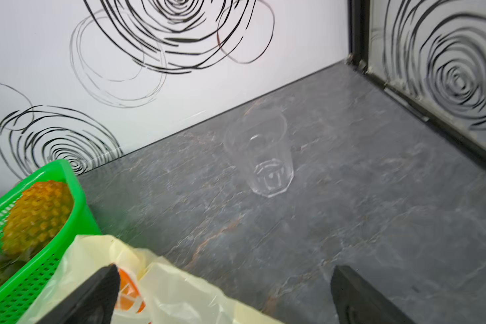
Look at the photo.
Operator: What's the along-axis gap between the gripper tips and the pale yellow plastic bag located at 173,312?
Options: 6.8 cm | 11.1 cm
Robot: 6.8 cm
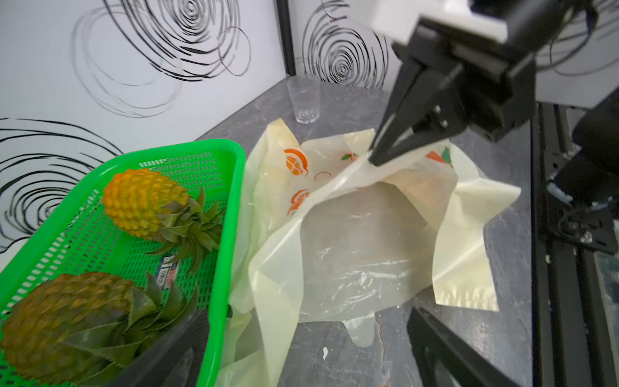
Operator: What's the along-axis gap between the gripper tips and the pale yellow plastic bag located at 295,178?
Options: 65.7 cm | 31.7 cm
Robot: 31.7 cm
